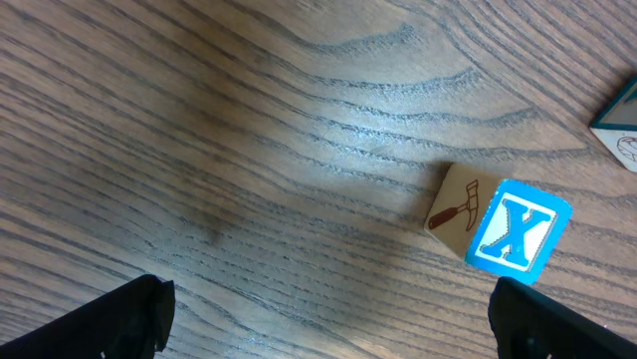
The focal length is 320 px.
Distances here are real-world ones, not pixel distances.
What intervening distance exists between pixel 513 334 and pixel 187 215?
11.0 centimetres

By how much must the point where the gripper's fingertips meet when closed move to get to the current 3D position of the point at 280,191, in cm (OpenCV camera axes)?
(-1.4, -2.9, 3.0)

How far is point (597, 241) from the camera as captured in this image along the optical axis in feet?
0.490

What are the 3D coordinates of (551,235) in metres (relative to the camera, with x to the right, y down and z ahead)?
(0.078, 0.019, 0.108)

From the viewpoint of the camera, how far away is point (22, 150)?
110 mm

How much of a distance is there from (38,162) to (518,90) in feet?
0.596

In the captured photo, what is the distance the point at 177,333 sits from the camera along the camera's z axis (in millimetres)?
132

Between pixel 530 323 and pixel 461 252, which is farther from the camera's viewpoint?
pixel 461 252

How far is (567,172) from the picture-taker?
14.0 centimetres

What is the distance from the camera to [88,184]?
115mm

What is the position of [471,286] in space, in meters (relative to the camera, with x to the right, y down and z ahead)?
(0.069, 0.048, 0.145)

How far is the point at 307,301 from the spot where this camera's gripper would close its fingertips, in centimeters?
4.5

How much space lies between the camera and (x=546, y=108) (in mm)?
132

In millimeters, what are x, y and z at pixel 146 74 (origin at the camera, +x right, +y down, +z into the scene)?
(-60, -37, 111)

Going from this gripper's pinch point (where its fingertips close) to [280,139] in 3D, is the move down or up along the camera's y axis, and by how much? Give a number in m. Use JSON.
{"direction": "up", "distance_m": 0.049}

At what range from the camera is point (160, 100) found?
11.3 cm

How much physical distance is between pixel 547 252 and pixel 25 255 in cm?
18.6

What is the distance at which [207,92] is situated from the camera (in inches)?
4.51

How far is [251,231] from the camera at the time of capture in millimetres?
127

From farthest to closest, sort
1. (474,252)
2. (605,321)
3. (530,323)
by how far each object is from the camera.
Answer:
(605,321) → (474,252) → (530,323)

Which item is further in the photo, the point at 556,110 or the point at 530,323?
the point at 556,110

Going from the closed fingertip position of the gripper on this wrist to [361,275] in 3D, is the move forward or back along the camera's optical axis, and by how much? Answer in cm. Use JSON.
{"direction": "forward", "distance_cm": 4.2}

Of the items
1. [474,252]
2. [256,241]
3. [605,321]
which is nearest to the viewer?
[474,252]

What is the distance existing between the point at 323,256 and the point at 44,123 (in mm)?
111

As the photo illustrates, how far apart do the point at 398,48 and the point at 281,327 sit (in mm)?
122

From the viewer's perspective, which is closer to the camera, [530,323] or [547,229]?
[530,323]

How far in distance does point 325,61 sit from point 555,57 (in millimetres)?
93
